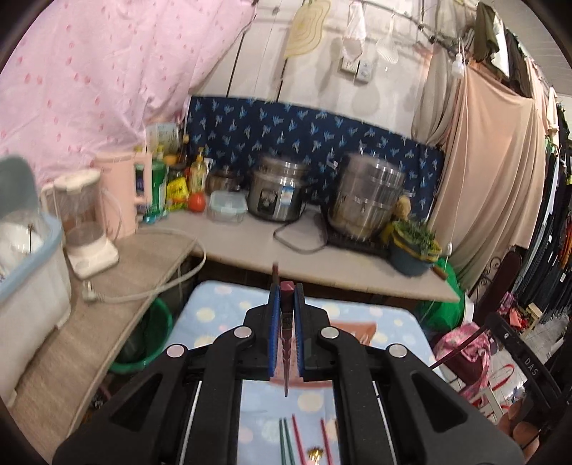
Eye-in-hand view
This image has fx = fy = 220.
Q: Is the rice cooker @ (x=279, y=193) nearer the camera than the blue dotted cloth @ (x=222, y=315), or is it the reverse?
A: The blue dotted cloth.
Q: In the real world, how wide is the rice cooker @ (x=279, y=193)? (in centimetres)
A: Approx. 22.1 centimetres.
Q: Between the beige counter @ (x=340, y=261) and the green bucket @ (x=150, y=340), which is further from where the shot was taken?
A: The beige counter.
